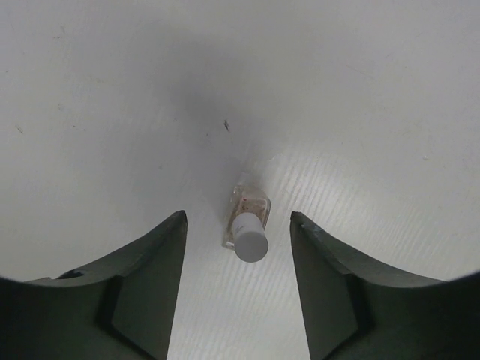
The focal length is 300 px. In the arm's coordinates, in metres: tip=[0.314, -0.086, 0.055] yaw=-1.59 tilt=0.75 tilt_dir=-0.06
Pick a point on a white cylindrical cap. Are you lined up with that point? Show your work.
White cylindrical cap: at (250, 244)
Going straight down, the gripper lands at: (238, 218)
Offset right in the image ≈ 0.006 m
Offset up in the image ≈ -0.009 m
Image right, in the arm's axes = (cos(yaw), sin(yaw)) = (cos(-1.59), sin(-1.59)) = (-0.019, -1.000)
Image up, in the arm's axes = (-sin(yaw), cos(yaw)) = (1.000, -0.019)
Move = offset right × image right + offset up × image up = 0.006 × (-0.019, -1.000) + (-0.009) × (1.000, -0.019) = (-0.009, -0.006) m
Goal = tip + move = (0.314, -0.086) + (-0.009, -0.006) = (0.305, -0.092) m
Length of the move = √((-0.009)² + (-0.006)²) = 0.011 m
Lined up (within 0.02 m)? 0.011 < 0.02, so yes
